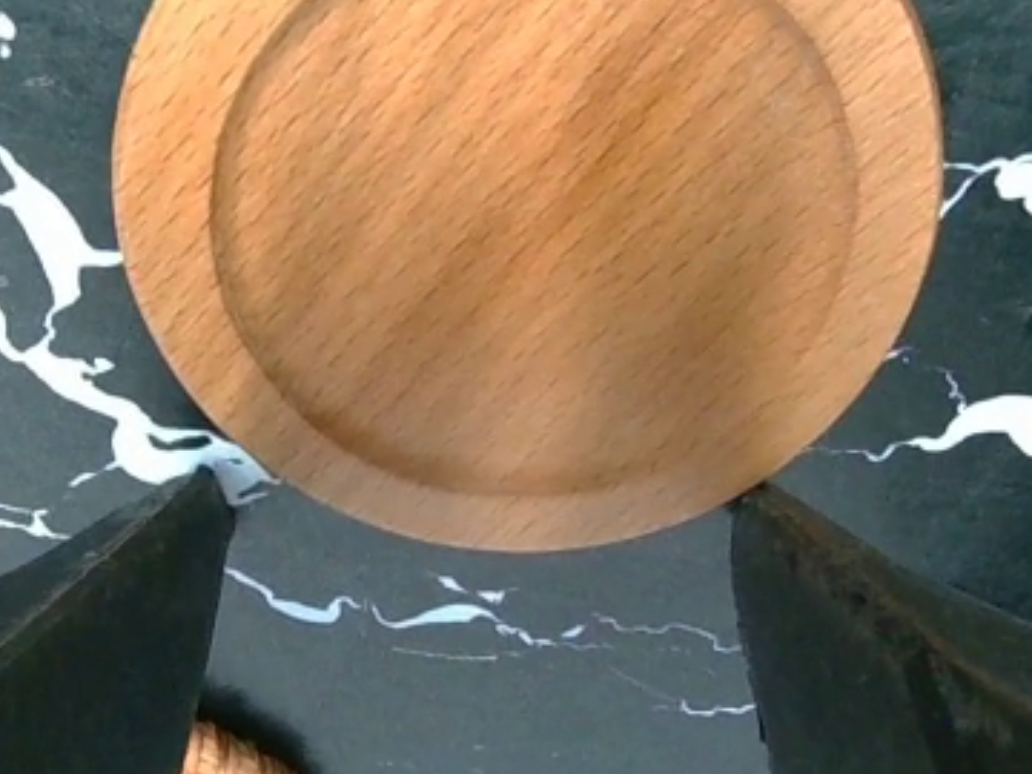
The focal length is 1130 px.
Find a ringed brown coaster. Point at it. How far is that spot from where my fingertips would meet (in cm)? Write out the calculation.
Where the fingertips would meet: pixel (472, 508), depth ≈ 14.9 cm
Ringed brown coaster: pixel (528, 141), depth ≈ 11.6 cm
Forward = object depth - fingertip depth = 11.6 - 14.9 = -3.3 cm
Right of the fingertips ≈ 0.6 cm
Down from the fingertips ≈ -4.2 cm
Distance = sqrt(forward^2 + right^2 + down^2) = sqrt((-3.3)^2 + 0.6^2 + (-4.2)^2) = 5.4 cm
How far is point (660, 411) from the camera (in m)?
0.134
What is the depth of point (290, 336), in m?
0.127
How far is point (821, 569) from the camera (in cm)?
11.0
